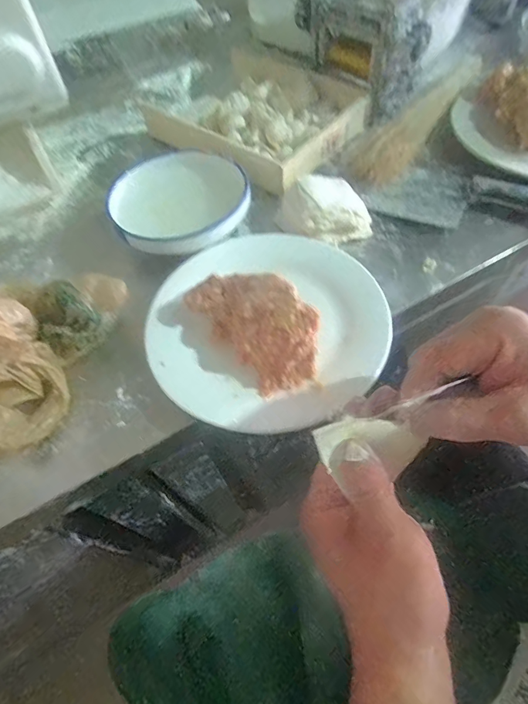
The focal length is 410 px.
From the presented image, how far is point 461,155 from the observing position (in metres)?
0.51

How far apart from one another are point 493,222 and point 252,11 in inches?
21.83

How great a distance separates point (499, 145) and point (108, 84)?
610 millimetres

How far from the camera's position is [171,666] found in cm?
48.0

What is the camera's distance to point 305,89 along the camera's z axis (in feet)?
1.89

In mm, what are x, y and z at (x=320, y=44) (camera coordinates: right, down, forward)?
(80, -432, 578)

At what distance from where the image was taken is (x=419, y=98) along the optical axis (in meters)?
0.57

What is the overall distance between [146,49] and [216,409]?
21.10 inches

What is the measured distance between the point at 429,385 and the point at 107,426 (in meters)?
0.27

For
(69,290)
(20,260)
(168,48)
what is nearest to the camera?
(69,290)

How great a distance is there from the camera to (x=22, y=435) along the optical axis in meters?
0.34

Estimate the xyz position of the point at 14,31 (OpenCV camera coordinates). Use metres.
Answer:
(-0.259, -0.332, 0.426)

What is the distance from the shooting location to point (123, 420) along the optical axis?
363 millimetres

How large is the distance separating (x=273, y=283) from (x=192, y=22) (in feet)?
1.54

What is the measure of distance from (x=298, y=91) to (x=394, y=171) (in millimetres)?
195

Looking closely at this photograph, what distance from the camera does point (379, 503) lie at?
0.24 metres

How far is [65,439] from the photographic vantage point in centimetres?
36.0

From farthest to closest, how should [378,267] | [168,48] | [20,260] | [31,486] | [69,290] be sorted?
[168,48] > [20,260] > [378,267] > [69,290] > [31,486]

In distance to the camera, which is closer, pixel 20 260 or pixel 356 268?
pixel 356 268

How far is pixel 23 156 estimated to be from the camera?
1.831ft

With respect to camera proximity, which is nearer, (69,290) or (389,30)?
(69,290)

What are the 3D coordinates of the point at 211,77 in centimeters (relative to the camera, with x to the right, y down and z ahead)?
(-8.5, -44.6, 67.0)

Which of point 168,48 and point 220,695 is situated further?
point 168,48
